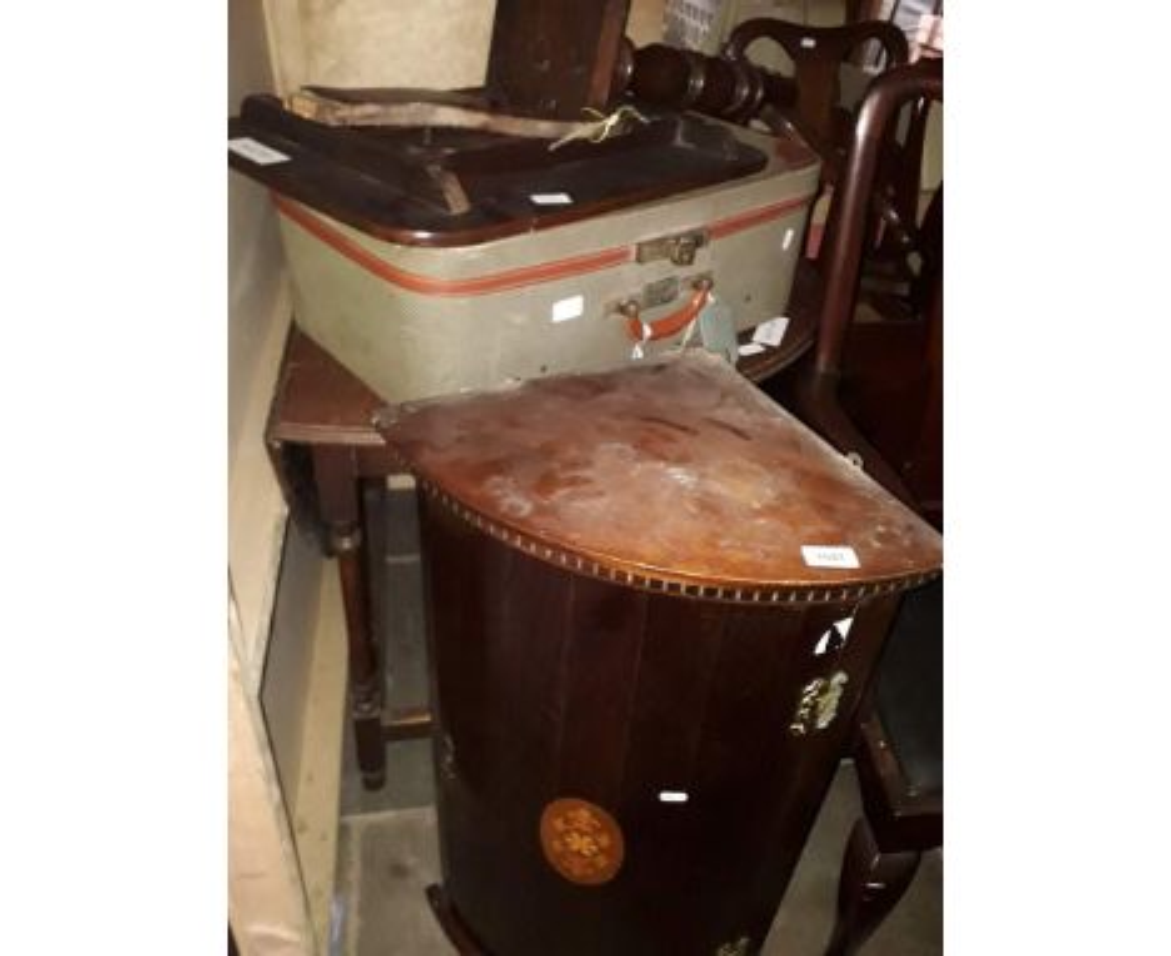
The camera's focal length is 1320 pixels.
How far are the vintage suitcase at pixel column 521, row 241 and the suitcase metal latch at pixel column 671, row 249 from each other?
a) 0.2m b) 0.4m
a)
